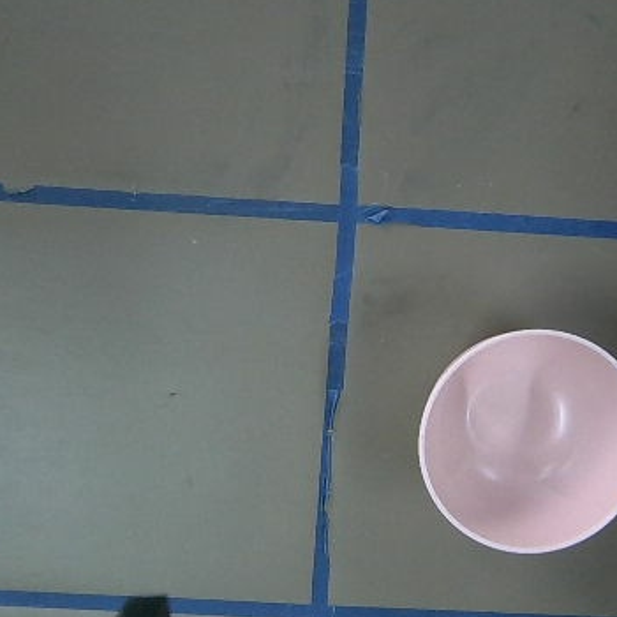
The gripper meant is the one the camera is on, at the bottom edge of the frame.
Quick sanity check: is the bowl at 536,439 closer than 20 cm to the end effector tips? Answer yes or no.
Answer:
No
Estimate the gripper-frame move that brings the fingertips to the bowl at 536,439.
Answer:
Right 9.1 cm, down 4.6 cm and forward 31.3 cm
